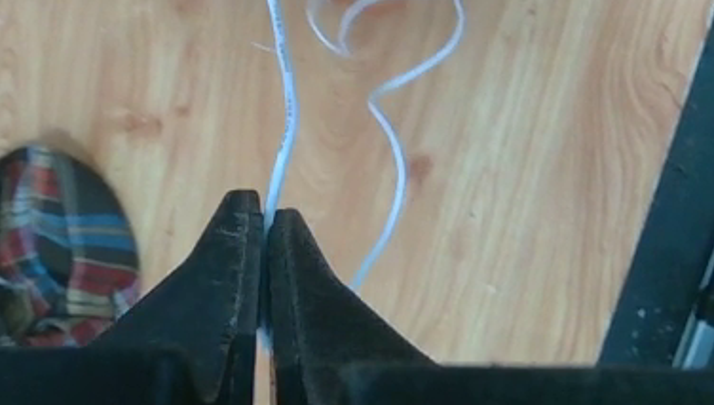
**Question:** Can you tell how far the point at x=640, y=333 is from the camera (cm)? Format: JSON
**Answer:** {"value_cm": 46.6}

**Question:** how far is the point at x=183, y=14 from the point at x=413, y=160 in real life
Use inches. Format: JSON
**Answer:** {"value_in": 6.1}

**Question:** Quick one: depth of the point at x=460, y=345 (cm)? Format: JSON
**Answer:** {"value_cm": 47.3}

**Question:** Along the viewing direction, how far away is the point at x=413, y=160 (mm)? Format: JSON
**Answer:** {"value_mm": 451}

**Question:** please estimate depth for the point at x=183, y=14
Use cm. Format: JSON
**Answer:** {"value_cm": 46.0}

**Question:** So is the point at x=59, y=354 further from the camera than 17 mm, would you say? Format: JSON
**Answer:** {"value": true}

